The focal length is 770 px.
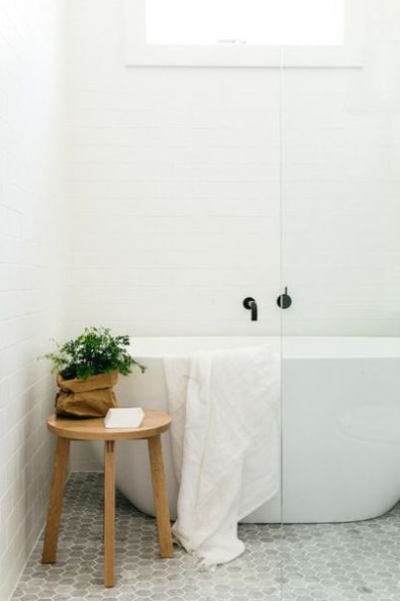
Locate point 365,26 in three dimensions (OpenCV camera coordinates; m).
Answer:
(0.33, -0.55, 1.55)

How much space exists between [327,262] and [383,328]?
30cm

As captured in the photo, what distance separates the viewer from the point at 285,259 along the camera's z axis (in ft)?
6.78

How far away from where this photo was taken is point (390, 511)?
1644mm

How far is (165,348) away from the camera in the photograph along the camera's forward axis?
362cm

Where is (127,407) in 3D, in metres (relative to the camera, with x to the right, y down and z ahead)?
(-0.27, 0.41, 2.92)

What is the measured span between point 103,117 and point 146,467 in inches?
70.2

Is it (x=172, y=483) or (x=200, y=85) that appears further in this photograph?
(x=200, y=85)

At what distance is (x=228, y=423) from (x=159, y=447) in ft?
1.03

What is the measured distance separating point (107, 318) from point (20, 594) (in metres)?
1.67

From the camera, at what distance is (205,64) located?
3.80m

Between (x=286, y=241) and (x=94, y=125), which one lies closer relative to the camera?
(x=286, y=241)

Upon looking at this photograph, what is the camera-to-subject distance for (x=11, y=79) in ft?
7.87

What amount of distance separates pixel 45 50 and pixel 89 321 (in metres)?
1.31

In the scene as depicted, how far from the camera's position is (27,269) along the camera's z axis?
269cm

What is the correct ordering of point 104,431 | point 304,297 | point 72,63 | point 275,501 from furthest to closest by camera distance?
1. point 72,63
2. point 275,501
3. point 104,431
4. point 304,297

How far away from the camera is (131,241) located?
383cm

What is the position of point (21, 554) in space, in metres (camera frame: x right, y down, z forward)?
(-0.58, 0.83, 2.51)

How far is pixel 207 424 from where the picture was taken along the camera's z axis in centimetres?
284

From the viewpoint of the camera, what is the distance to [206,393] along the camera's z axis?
2.84 m

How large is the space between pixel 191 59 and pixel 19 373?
1.99m

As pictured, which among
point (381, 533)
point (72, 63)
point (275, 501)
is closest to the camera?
point (381, 533)
